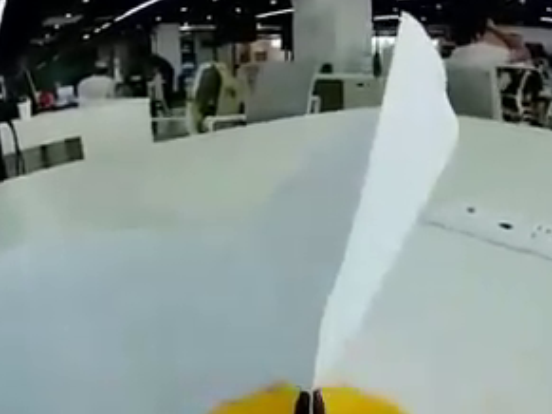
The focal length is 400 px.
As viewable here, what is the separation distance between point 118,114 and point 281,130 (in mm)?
1501

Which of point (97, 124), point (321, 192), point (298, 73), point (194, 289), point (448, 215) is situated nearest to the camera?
point (194, 289)

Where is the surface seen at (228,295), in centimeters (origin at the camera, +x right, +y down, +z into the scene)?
(-2.4, 4.3, 19.4)

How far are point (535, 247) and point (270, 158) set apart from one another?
313 millimetres

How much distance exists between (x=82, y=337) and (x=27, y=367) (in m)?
0.031

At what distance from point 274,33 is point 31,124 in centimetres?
469.6

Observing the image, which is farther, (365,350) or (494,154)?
(494,154)

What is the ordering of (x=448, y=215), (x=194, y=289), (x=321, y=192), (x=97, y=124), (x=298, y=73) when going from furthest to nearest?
(x=298, y=73), (x=97, y=124), (x=321, y=192), (x=448, y=215), (x=194, y=289)

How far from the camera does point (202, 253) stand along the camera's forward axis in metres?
0.239

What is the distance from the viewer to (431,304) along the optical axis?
6.82 inches

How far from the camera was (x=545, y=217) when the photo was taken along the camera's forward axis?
0.835 feet

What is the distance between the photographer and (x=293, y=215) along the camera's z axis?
290mm

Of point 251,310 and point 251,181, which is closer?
point 251,310

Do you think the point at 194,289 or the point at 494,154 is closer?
the point at 194,289

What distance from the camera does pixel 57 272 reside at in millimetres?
220

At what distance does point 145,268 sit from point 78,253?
5.9cm

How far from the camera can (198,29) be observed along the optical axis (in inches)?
205.88

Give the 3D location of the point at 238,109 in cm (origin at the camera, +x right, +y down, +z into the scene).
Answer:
(-25.6, -64.6, 259.5)

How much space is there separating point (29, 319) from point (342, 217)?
212 millimetres

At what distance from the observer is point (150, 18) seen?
502.6 centimetres

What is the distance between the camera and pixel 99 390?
0.430 feet

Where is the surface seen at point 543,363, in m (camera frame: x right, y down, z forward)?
(0.104, 0.062, 0.123)

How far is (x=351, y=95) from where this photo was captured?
3385 mm
